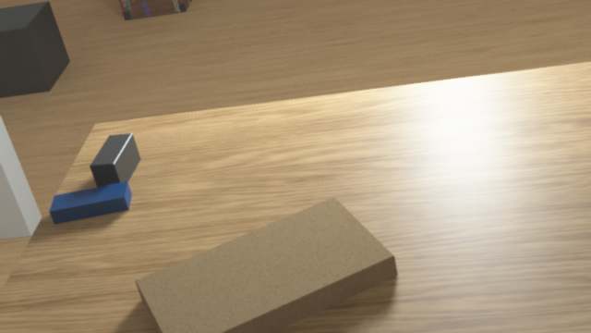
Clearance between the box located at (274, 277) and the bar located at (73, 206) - 0.160 m
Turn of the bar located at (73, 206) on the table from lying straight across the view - 3°
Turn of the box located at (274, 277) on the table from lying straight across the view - 24°
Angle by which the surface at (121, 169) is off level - 89°
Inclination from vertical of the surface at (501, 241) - 90°
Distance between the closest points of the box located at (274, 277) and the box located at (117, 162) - 0.203 m
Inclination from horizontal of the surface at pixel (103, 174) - 90°
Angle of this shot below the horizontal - 31°
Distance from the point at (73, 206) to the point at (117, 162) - 0.071 m
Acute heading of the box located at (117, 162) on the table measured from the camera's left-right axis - 80°
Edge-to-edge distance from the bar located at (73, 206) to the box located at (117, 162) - 0.010 m
